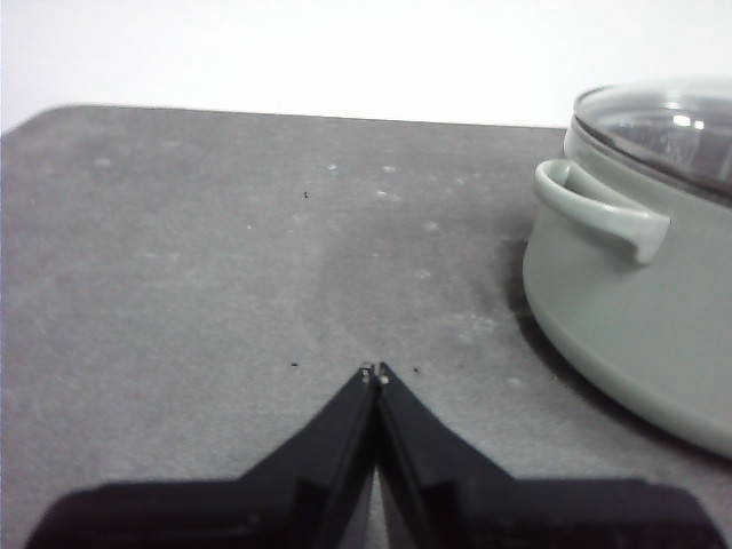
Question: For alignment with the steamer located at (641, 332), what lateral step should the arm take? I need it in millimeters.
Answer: 129 to the right

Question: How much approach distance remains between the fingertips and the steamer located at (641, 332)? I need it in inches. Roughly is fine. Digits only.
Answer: 4

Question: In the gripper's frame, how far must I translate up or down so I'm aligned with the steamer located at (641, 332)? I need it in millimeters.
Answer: 43 down

